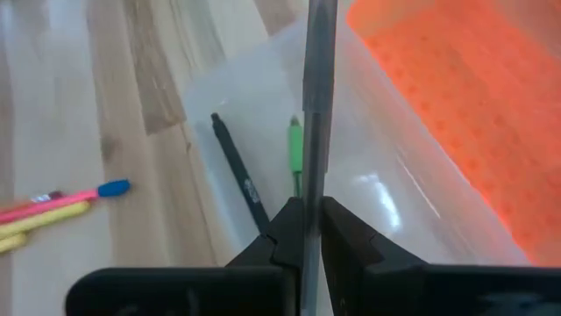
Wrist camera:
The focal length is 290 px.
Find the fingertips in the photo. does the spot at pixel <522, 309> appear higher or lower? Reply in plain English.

In the photo, the spot at pixel <522, 309> appears lower than the fingertips.

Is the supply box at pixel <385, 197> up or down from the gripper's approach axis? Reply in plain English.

Shift down.

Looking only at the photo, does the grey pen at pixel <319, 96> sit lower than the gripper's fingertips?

No.

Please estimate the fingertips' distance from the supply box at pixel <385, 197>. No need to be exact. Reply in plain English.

Around 105 millimetres, I'd say.

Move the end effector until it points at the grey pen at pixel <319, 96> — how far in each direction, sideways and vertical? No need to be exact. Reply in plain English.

It needs 2 millimetres right and 42 millimetres up.

